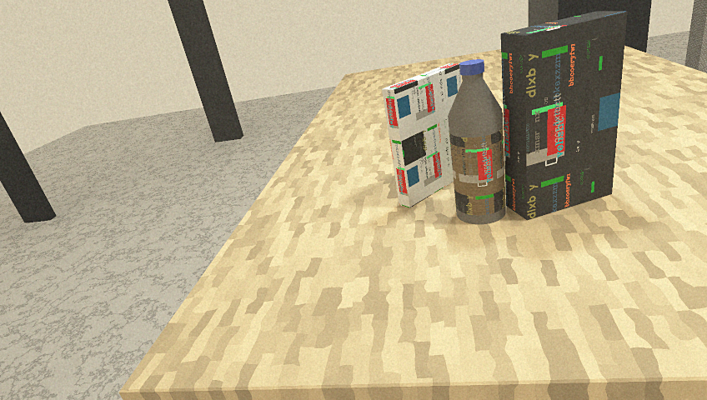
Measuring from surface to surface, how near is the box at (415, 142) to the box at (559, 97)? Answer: ~12 cm
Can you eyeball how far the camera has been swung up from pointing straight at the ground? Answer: ~65 degrees
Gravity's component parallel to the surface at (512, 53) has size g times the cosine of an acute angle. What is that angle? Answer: ~0 degrees
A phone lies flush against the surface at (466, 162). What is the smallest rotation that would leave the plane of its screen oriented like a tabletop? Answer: ~90 degrees
